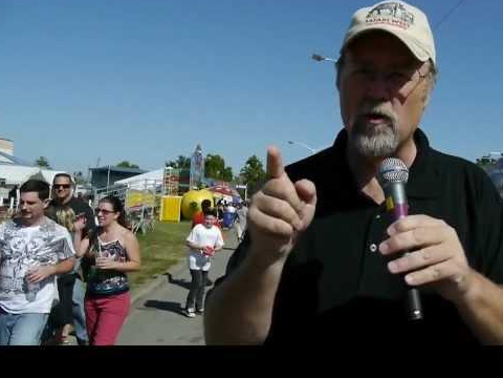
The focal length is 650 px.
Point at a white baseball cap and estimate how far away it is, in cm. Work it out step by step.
Pixel: (395, 26)
Edges: (352, 15), (432, 37)
Size in pixels = sqrt((432 - 352)^2 + (37 - 15)^2) = 83 px
Physical size: about 17.0 cm
Distance = focal length * physical size / size in pixels = 650 * 17.0 / 83 = 133.1 cm
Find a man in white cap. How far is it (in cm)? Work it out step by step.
Pixel: (353, 230)
Edges: (356, 343), (413, 6)
Size in pixels = sqrt((413 - 356)^2 + (343 - 6)^2) = 342 px
Physical size: about 66.9 cm
Distance = focal length * physical size / size in pixels = 650 * 66.9 / 342 = 127.1 cm
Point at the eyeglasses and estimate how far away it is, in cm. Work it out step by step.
Pixel: (389, 77)
Edges: (349, 74), (423, 78)
Size in pixels = sqrt((423 - 349)^2 + (78 - 74)^2) = 74 px
Physical size: about 15.4 cm
Distance = focal length * physical size / size in pixels = 650 * 15.4 / 74 = 135.3 cm
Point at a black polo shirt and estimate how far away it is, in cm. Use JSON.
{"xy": [357, 269], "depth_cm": 127.1}
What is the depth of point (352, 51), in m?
1.350
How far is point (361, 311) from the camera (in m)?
1.238
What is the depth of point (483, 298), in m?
1.092
